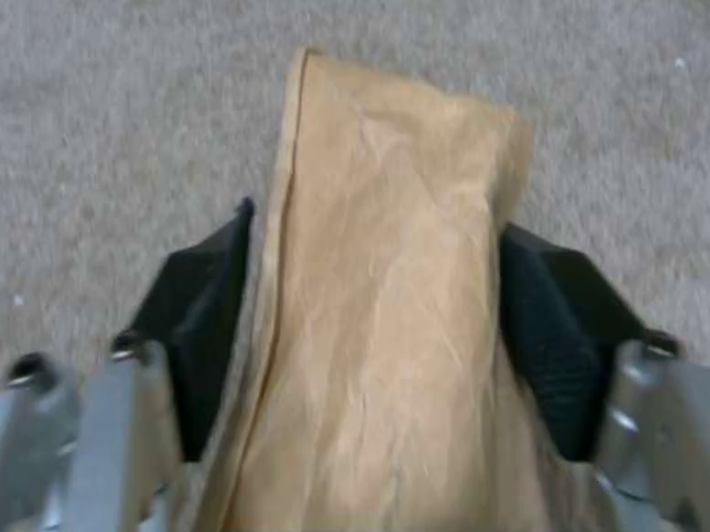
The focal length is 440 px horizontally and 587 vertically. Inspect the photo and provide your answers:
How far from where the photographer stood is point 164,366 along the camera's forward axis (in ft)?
0.264

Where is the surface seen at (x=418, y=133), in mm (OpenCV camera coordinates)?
(18, -28, 127)

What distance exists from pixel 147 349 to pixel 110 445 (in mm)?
18

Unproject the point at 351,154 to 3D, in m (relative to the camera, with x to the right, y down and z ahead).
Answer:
(-0.001, -0.024, 0.127)

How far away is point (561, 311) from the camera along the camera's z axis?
0.312 ft

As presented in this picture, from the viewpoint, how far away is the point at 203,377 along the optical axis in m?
0.090

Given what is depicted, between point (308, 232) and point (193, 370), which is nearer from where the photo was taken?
point (193, 370)

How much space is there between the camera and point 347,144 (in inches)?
5.05

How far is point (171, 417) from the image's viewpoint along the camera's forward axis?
3.27 inches

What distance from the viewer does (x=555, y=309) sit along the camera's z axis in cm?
9.7

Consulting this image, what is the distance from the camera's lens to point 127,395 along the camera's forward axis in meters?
0.070

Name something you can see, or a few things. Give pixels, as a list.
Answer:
- scrap (391, 309)

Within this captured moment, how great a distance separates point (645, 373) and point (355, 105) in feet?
0.286

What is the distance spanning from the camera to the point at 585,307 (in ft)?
0.306

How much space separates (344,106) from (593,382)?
0.275ft
